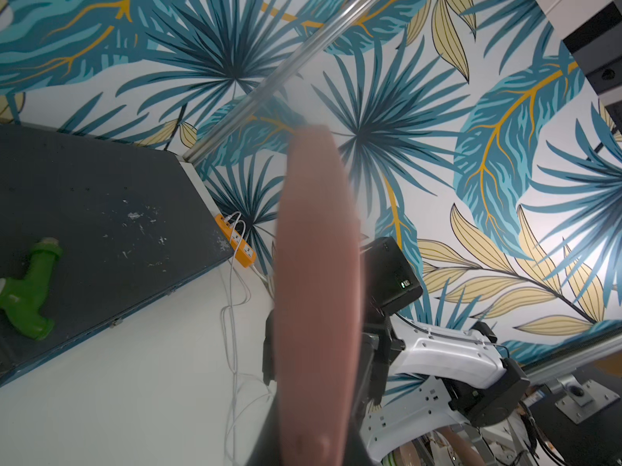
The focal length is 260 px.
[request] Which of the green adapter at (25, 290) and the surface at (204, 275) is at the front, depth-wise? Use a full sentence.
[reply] Of the green adapter at (25, 290) and the surface at (204, 275), the lower depth value goes to the green adapter at (25, 290).
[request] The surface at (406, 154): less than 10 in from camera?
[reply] no
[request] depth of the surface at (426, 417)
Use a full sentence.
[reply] The distance from the camera to the surface at (426, 417) comes out to 17.6 in.
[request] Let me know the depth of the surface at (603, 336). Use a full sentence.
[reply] In camera coordinates, the surface at (603, 336) has a depth of 26.6 in.
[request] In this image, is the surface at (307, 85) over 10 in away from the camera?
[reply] yes
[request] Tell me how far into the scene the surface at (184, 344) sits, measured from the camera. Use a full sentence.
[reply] The surface at (184, 344) sits 17.8 in from the camera.
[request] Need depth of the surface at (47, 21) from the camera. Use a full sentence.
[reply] The distance from the camera to the surface at (47, 21) comes out to 13.1 in.
